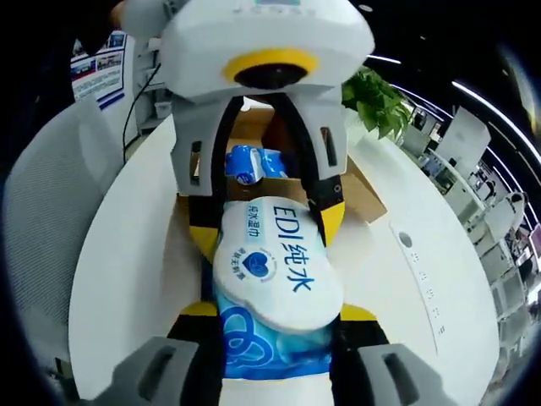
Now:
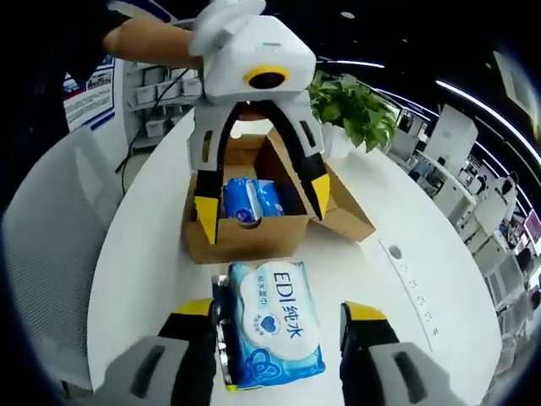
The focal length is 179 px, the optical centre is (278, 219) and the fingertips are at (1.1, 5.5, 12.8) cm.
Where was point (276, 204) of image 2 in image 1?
[281, 171]
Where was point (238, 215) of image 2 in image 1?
[239, 178]
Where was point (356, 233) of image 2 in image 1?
[367, 213]
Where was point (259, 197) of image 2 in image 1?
[263, 164]
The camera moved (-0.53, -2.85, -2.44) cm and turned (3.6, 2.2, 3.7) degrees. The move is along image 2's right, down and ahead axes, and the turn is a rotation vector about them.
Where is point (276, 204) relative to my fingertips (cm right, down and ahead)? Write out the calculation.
In image 1: (281, 171)
Lens distortion: too large to triangulate
Depth ≈ 27.4 cm
Right of the camera = (x − centre x) × depth ÷ focal length = (276 − 278) × 27.4 ÷ 179 = -0.3 cm
Down from the camera = (y − centre y) × depth ÷ focal length = (204 − 219) × 27.4 ÷ 179 = -2.3 cm
From the fingertips = (right, down, depth) − fingertips = (-0.3, -2.3, 27.4) − (1.1, 5.5, 12.8) = (-1.4, -7.8, 14.6) cm
If I closed now, would that point be between the fingertips? no
